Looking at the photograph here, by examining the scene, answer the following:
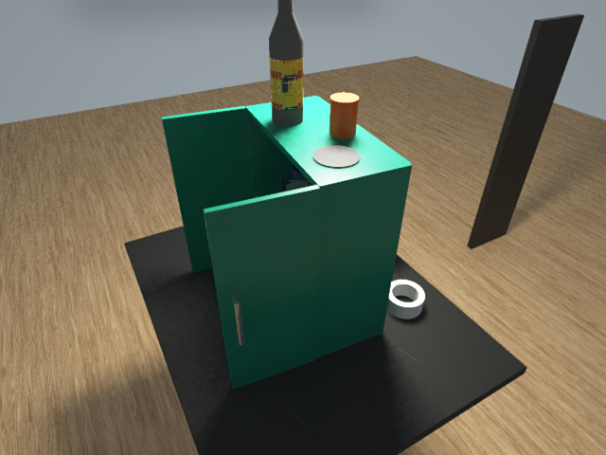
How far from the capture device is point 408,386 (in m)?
1.016

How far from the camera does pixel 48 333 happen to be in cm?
224.3

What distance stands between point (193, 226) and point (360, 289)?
1.762 ft

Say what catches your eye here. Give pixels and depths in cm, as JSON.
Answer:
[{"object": "cylinder", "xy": [343, 115], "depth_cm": 91.4}, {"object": "coaster", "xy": [336, 156], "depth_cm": 86.4}]

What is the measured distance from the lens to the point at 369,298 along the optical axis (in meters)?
1.033

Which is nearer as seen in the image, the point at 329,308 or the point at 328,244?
the point at 328,244

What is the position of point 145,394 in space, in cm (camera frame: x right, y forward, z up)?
(-73.1, 195.5, -77.4)

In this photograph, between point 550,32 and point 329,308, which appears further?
point 550,32

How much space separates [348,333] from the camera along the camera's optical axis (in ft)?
3.539

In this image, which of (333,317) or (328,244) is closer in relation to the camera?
(328,244)

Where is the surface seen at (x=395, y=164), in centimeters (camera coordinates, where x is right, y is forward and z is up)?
(18.5, 84.7, 12.6)

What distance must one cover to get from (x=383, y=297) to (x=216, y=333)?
0.458m

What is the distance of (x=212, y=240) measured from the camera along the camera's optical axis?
0.742m

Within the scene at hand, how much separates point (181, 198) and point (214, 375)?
480 mm

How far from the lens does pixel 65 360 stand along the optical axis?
6.904 feet

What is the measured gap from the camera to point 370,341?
3.683 ft

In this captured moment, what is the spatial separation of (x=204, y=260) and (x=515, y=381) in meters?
1.627

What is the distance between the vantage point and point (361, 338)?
3.665 ft
